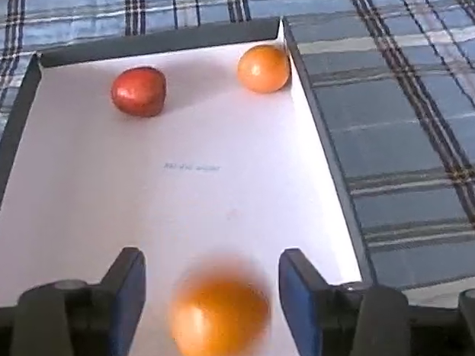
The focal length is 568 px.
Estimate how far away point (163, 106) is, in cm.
36.3
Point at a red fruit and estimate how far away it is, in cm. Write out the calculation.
Pixel: (139, 90)
Opposite edges: (110, 92), (166, 92)
Size in pixels = 166 − 110 = 56 px
True size ≈ 3.6 cm
Distance from the camera = focal length × true size ÷ size in pixels = 568 × 3.6 ÷ 56 = 36.5 cm
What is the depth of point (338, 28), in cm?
42.5
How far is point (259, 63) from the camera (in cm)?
35.6
